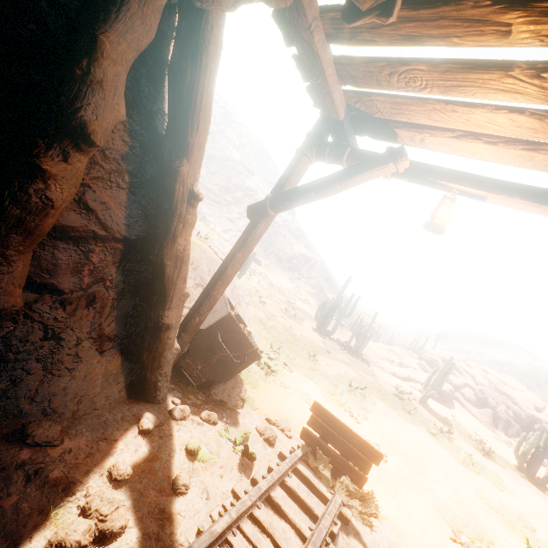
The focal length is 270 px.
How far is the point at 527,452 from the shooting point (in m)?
13.6

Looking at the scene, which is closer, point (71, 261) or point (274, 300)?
point (71, 261)

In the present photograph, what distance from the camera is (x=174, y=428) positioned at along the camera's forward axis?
3346mm

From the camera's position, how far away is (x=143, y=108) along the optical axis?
240 centimetres

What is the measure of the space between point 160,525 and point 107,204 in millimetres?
2766

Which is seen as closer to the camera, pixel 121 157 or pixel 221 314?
pixel 121 157

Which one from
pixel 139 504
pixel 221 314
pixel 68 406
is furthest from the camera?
pixel 221 314

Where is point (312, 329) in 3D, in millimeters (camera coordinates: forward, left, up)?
(23188, -3225, -4674)

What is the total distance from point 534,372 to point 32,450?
307ft

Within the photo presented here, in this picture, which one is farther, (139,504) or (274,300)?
(274,300)

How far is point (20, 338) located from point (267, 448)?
3.56 metres

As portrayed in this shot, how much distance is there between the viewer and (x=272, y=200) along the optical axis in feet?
12.7

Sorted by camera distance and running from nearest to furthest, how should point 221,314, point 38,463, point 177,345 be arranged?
point 38,463 < point 177,345 < point 221,314

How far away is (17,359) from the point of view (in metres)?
2.37

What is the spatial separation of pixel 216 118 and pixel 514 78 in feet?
293

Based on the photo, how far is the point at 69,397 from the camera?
2689 millimetres

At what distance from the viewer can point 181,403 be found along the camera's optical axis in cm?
399

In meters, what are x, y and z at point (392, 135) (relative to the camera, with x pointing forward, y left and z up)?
(3.32, -1.44, 1.68)

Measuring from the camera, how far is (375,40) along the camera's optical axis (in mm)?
2322

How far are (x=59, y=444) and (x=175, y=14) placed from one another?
12.4ft

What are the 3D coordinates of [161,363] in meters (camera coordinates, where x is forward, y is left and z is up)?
(3.41, 1.40, -1.11)

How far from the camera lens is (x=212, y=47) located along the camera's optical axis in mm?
2184

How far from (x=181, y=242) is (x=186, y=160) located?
0.80 m
